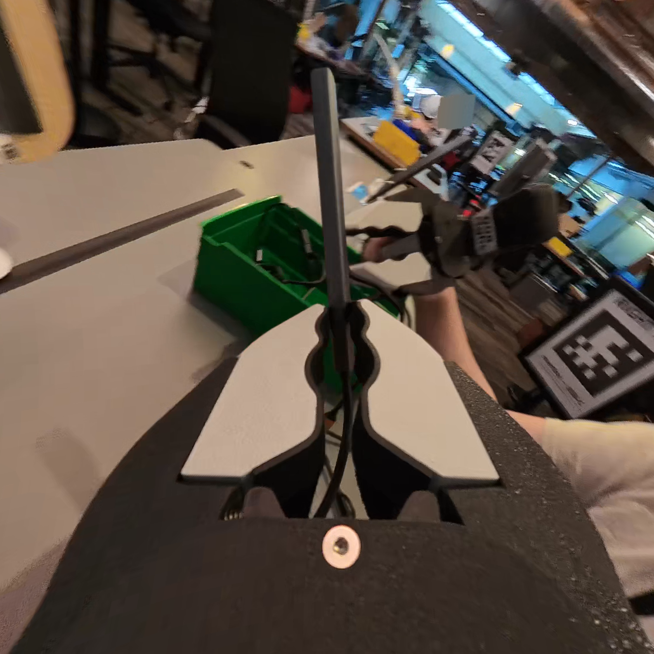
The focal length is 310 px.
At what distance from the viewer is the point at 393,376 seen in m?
0.088

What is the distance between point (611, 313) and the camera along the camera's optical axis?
2.277 ft

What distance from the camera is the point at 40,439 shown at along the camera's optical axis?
258 millimetres

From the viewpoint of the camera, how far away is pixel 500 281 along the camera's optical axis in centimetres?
428.1

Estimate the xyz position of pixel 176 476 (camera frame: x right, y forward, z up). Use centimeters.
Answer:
(-3.0, 6.5, -3.0)

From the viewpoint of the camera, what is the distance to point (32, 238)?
36.9 cm

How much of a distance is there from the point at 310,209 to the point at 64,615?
3.020 ft

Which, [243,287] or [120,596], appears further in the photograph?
[243,287]

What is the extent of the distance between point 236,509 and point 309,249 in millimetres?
498

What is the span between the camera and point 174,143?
2.191 ft

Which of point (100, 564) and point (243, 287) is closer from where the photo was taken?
point (100, 564)

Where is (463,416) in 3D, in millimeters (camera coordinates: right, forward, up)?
(34, 75, -22)

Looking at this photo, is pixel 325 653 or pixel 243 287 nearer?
pixel 325 653

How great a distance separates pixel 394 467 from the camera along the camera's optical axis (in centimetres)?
6.7

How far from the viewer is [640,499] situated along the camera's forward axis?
1.026ft

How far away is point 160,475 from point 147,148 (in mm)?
716

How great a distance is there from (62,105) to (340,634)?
1.333 ft

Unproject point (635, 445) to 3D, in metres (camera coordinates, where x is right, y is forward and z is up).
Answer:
(0.361, 0.342, -0.137)

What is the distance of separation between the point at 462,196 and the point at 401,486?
3.269 meters

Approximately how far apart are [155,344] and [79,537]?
1.099ft

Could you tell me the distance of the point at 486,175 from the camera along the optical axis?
97.74 inches
